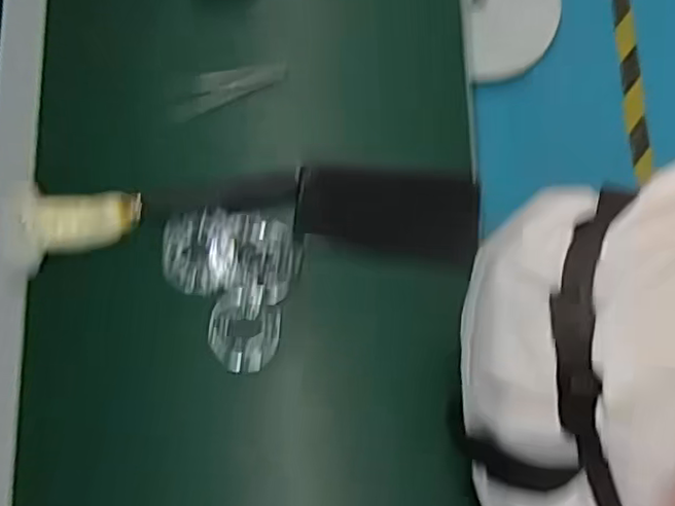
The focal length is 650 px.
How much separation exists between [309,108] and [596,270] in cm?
53.6

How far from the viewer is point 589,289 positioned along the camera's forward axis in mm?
324

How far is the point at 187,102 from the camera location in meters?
0.594

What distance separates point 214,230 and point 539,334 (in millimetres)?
308

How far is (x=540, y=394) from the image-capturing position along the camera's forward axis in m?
0.339

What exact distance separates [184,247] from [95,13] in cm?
33.6

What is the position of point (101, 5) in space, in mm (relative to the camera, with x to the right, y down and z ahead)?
(-261, -274, 724)

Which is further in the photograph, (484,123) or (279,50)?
(484,123)

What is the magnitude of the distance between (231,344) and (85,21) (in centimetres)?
42.1

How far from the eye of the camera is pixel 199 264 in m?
0.559

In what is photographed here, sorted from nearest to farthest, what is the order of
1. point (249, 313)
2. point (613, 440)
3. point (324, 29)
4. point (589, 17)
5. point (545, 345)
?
point (613, 440) → point (545, 345) → point (249, 313) → point (324, 29) → point (589, 17)

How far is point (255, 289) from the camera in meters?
0.561

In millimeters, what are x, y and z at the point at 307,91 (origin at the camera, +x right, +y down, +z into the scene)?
(-37, -195, 788)

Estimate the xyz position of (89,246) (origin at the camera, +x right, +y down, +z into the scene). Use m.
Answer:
(-0.210, -0.006, 0.554)

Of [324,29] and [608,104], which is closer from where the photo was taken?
[324,29]

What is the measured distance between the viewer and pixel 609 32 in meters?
1.446

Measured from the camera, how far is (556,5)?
1.433 metres

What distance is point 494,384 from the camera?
37.1cm

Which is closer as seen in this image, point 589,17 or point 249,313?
point 249,313

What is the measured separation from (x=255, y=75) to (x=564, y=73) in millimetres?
1058

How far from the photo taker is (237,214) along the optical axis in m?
0.563

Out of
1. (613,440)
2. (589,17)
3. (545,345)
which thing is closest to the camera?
(613,440)

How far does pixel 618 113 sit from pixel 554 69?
6.80 inches
